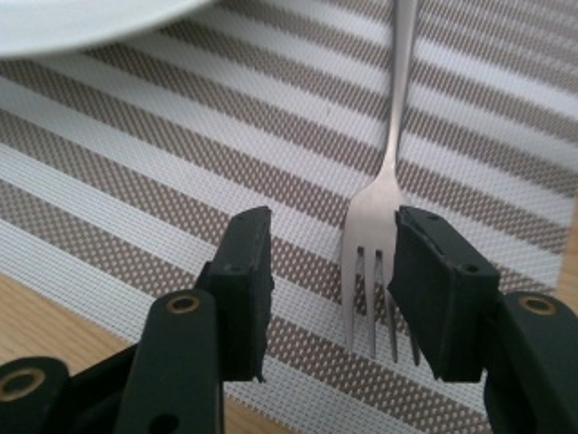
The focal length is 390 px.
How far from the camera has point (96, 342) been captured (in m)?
0.118

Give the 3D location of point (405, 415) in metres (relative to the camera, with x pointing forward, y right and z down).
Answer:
(0.112, 0.034, 0.057)

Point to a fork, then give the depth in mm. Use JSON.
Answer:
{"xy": [382, 217], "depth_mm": 115}

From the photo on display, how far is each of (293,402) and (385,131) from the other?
9.7cm

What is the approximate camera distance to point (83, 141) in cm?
14.2

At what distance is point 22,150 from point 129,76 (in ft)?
0.152

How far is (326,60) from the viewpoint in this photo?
15.5cm

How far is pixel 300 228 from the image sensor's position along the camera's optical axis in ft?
0.428

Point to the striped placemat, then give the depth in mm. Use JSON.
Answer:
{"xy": [141, 172], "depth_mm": 137}

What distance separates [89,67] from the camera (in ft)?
0.502

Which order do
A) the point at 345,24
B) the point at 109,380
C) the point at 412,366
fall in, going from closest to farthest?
1. the point at 109,380
2. the point at 412,366
3. the point at 345,24

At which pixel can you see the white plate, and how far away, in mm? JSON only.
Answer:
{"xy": [33, 20], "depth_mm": 122}

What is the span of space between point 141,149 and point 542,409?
0.439 feet

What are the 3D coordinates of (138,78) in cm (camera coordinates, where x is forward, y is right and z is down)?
(15.1, -5.8, -5.3)

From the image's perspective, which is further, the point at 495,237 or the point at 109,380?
the point at 495,237

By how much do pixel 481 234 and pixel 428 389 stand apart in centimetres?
5.3

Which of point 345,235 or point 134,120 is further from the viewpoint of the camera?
point 134,120

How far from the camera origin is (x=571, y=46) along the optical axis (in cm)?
15.8

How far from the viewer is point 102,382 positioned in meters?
0.062

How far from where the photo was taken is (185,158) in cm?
13.9
